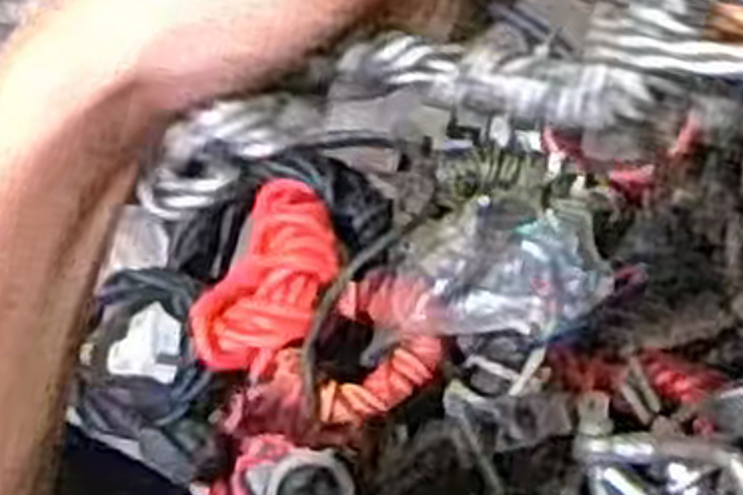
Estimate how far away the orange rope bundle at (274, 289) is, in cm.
81.4
